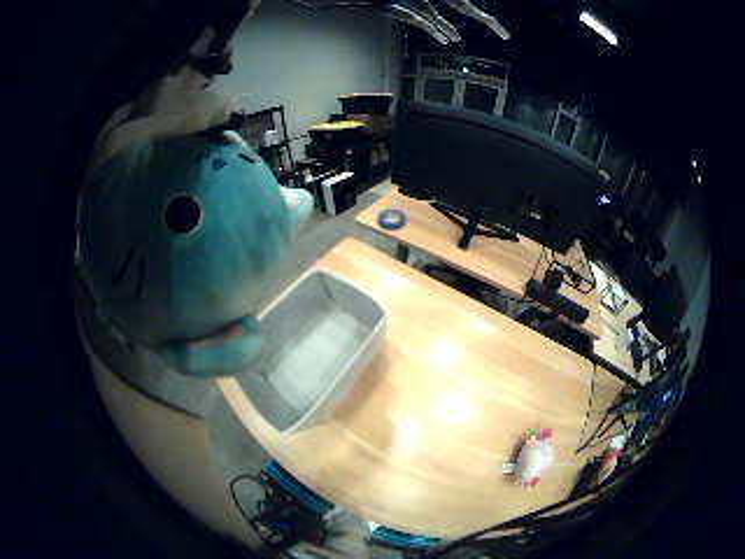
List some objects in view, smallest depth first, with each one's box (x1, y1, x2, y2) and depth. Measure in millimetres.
1. gray plastic bin: [237, 270, 384, 431]; 472 mm
2. black computer monitor: [391, 100, 603, 252]; 482 mm
3. blue tape roll: [377, 210, 405, 231]; 736 mm
4. black metal shelf: [237, 105, 298, 186]; 2044 mm
5. black storage bin: [307, 121, 366, 147]; 2135 mm
6. black storage bin: [338, 93, 393, 114]; 2158 mm

